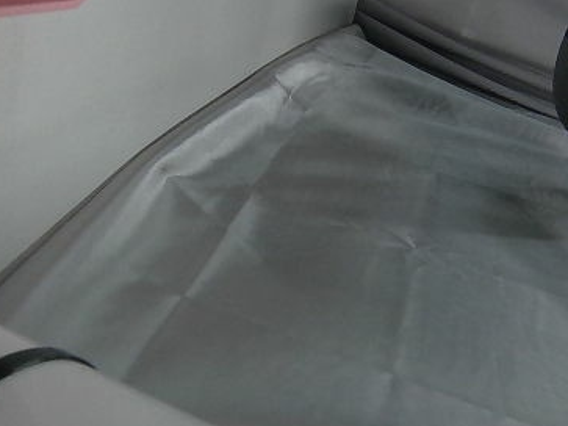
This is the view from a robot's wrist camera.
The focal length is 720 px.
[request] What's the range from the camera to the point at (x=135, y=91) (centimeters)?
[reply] About 65.2 cm.
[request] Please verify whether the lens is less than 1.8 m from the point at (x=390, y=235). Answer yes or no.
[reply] yes
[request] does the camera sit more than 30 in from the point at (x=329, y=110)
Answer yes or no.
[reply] yes
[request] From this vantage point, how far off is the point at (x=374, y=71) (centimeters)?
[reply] Roughly 111.9 cm from the viewpoint.
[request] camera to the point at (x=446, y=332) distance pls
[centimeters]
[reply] It's 63.4 cm away.
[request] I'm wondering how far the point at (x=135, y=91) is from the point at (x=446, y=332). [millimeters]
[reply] Close to 351 mm.
